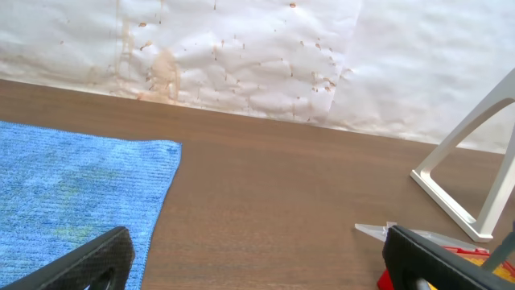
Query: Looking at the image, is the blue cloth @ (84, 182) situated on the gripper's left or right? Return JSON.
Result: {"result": "left"}
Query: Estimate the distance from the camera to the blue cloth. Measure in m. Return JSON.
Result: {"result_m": 0.336}
